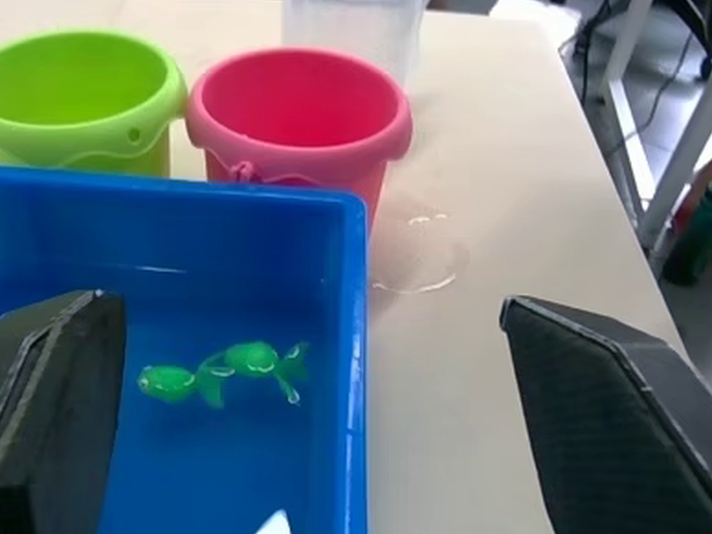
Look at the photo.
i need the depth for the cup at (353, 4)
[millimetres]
473
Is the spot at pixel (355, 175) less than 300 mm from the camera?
no
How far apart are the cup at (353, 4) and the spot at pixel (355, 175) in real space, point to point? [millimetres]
172
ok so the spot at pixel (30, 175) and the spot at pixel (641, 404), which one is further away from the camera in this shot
spot at pixel (30, 175)
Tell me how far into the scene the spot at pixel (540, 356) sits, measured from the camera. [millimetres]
92
